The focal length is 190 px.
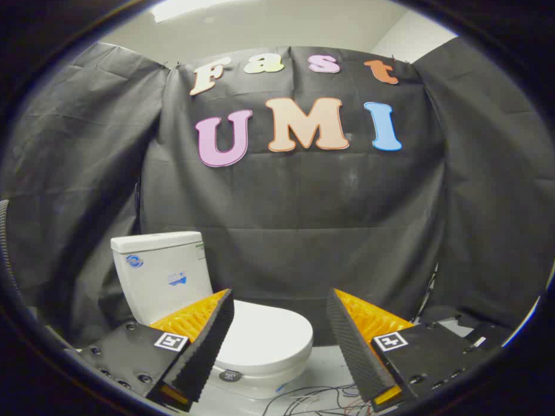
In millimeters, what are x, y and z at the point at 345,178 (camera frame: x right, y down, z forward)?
(270, -135, 733)

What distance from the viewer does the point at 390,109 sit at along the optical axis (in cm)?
68.6

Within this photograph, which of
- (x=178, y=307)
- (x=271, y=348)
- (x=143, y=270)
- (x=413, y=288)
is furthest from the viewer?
(x=413, y=288)

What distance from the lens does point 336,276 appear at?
29.72 inches

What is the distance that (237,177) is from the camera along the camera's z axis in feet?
2.615

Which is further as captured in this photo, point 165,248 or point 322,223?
point 322,223

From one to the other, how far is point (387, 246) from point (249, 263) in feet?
1.995

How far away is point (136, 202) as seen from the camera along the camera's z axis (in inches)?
32.27

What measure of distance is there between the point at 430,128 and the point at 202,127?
3.685ft

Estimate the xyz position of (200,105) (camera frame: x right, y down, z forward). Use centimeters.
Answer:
(-39.0, -59.0, 79.2)

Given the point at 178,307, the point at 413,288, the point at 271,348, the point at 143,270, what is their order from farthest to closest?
1. the point at 413,288
2. the point at 178,307
3. the point at 143,270
4. the point at 271,348

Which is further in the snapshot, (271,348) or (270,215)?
(270,215)

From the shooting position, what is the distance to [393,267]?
2.330 feet

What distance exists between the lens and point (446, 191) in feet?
2.201

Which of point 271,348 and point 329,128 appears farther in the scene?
point 329,128

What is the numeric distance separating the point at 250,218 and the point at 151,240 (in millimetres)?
421

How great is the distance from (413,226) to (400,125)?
53.8cm

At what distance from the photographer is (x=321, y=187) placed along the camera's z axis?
2.458 ft

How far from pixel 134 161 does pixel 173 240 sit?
1.958 feet

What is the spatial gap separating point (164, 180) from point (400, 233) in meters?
1.132

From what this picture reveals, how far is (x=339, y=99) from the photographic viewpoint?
70.9 cm

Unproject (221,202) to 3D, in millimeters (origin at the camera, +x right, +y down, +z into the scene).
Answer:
(-245, -31, 820)

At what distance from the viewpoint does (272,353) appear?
0.963 ft
